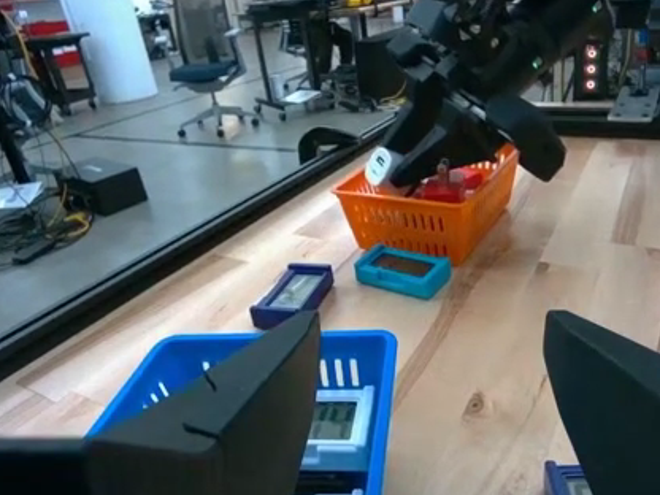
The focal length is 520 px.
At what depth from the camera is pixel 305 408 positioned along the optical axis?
9.3cm

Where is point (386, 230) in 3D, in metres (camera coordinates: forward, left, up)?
(0.396, -0.045, 0.013)

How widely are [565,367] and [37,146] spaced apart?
4.375m

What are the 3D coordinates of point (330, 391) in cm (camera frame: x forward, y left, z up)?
(23.9, -0.1, -6.6)

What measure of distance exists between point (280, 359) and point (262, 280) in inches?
13.16

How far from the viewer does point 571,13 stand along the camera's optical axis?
0.342 m

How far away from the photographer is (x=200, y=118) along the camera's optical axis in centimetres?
450.7

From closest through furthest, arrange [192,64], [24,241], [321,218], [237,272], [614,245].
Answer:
[614,245], [237,272], [321,218], [24,241], [192,64]

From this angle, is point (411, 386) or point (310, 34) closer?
point (411, 386)

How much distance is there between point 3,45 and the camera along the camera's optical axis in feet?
9.843

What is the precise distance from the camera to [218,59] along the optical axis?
14.398 feet

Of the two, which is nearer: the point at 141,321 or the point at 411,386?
the point at 411,386

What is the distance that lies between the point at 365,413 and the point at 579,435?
0.468ft

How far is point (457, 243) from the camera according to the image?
37.0 cm

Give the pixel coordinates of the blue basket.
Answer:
(372,365)

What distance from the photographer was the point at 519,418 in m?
0.245

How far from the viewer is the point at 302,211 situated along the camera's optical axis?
20.72 inches

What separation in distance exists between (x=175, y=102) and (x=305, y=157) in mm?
5338
